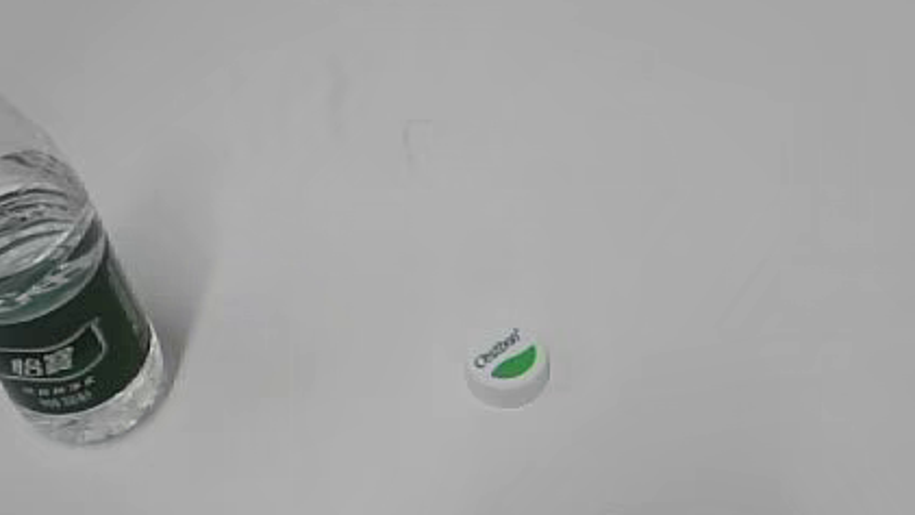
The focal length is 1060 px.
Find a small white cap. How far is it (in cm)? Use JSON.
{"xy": [509, 366], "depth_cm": 38.9}
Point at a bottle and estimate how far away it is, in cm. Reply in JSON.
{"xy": [3, 227], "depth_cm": 32.4}
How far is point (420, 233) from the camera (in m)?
0.452
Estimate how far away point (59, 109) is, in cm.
52.6
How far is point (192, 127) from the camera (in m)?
0.509
